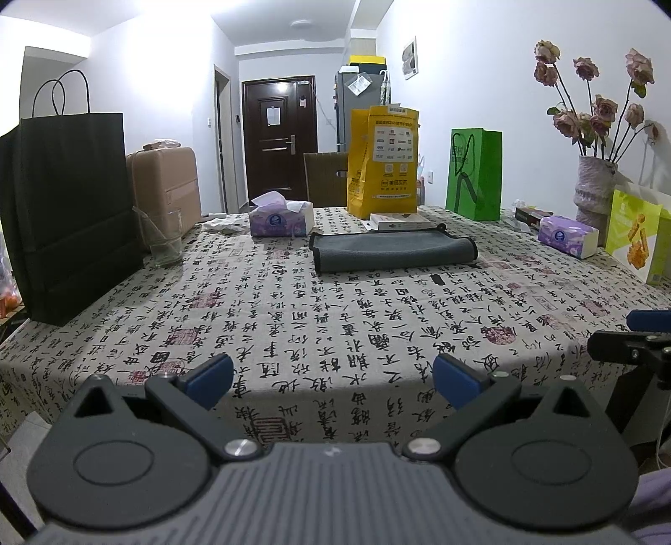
### What's the camera's distance to the yellow bag at (384, 161) (metres)? Tell me briefly.
Roughly 0.756 m.

### checking depth order, the tabletop at (293, 318) or point (254, 93) nearer the camera? Answer in a sentence.
It's the tabletop at (293, 318).

### Which is closer to the camera if you compare point (137, 221) and point (258, 382)? Answer in a sentence.
The nearer one is point (258, 382).

### Judging by depth only, is point (514, 182) nearer to the viewer than point (284, 122)? Write 1 for yes and 0 for no.
1

